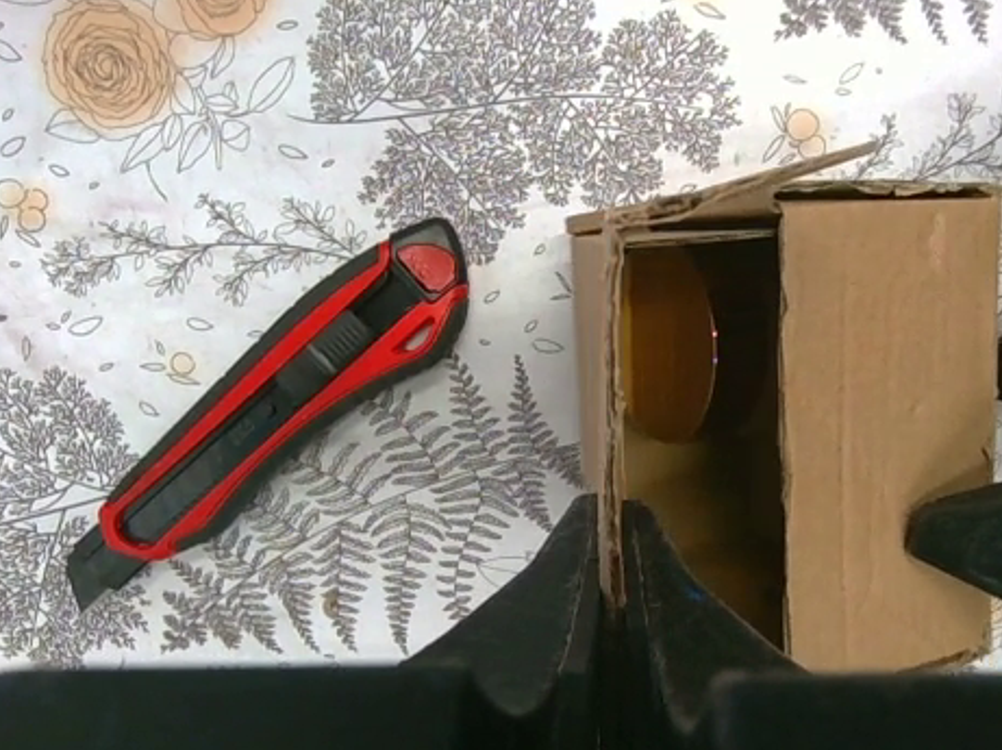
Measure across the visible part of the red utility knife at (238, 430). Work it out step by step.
Physical span ≈ 16.1 cm
Edge pixels: (67, 565), (462, 255)
Apparent span = sqrt((462 - 67)^2 + (565 - 255)^2) = 502 px
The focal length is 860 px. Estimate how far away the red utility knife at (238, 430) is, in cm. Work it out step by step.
Distance = focal length * physical span / apparent span = 860 * 16.1 / 502 = 27.6 cm
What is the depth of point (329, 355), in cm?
25.4
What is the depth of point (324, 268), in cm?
26.9
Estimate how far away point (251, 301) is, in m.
0.270
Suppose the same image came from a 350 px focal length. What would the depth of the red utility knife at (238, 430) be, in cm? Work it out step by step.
Distance = focal length * physical span / apparent span = 350 * 16.1 / 502 = 11.2 cm
